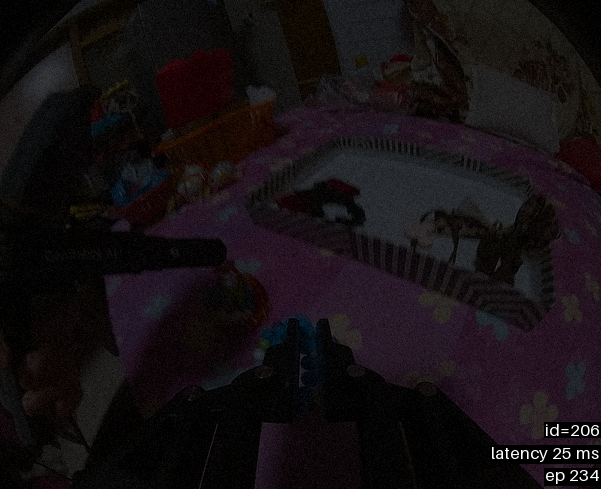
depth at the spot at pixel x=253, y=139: 50.8 centimetres
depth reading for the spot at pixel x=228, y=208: 34.0 centimetres
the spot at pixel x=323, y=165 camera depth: 35.6 centimetres
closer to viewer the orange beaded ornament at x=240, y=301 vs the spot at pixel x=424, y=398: the spot at pixel x=424, y=398
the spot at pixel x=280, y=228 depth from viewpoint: 25.3 centimetres
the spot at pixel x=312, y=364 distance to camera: 11.7 centimetres
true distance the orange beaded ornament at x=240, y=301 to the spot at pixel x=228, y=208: 22.0 centimetres
